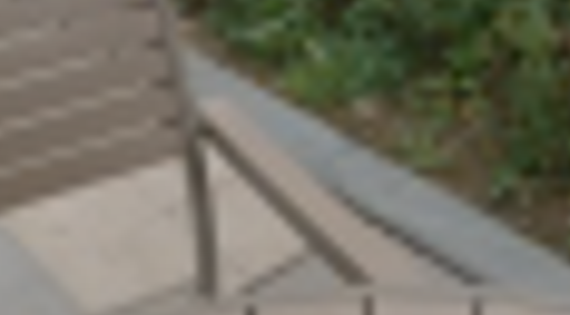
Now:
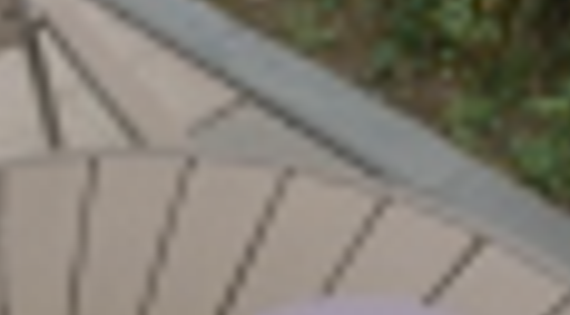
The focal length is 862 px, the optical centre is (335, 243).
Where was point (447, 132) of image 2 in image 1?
out of view
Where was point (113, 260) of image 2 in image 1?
out of view
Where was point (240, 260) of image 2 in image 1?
out of view
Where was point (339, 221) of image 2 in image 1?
out of view
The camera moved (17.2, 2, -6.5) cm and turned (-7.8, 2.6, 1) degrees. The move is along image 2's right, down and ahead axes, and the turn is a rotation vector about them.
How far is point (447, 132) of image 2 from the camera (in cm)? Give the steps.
In image 1: out of view, so can't triangulate
Depth by eye ≈ 182.4 cm
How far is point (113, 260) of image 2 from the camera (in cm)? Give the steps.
In image 1: out of view, so can't triangulate
Depth by eye ≈ 55.3 cm
